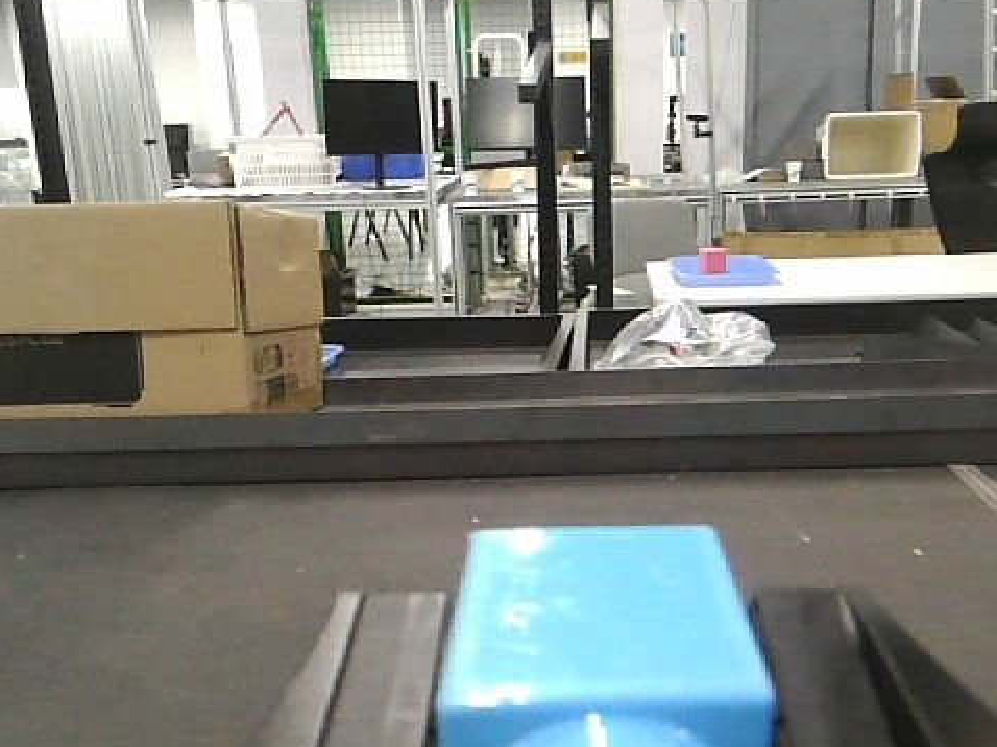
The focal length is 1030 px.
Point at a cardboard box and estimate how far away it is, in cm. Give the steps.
Location: (149, 307)
Edge pixels: (122, 206), (126, 414)
Apparent span = √((126 − 122)² + (414 − 206)²) = 208 px
Physical span ≈ 21.2 cm
Distance from the camera = focal length × physical span / apparent span = 1030 × 21.2 / 208 = 105.0 cm
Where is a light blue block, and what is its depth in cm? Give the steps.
Location: (608, 704)
Edge pixels: (439, 723), (772, 723)
Apparent span = 772 − 439 = 333 px
Physical span ≈ 2.7 cm
Distance from the camera = focal length × physical span / apparent span = 1030 × 2.7 / 333 = 8.4 cm
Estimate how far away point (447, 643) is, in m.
0.094
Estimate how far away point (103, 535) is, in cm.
95.0
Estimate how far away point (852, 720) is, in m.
0.088
